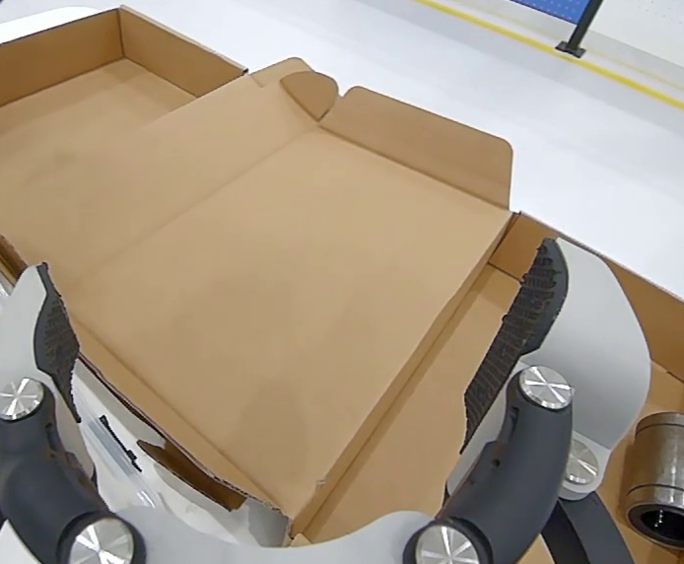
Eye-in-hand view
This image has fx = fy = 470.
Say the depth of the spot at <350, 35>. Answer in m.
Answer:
roughly 2.204 metres
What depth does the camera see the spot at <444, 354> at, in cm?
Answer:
roughly 38.6 centimetres
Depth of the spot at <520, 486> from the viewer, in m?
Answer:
roughly 0.073 metres
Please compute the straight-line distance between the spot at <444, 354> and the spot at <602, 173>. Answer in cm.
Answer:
roughly 175.1 centimetres
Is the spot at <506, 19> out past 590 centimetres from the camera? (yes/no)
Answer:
no
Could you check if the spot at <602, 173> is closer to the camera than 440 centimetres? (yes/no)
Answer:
yes
